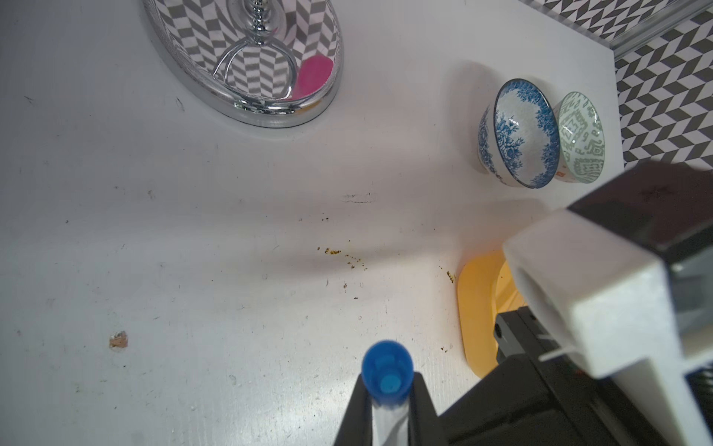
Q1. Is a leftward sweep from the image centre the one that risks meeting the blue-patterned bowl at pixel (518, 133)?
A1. no

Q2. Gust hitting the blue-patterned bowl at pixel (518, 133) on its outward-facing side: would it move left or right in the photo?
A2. left

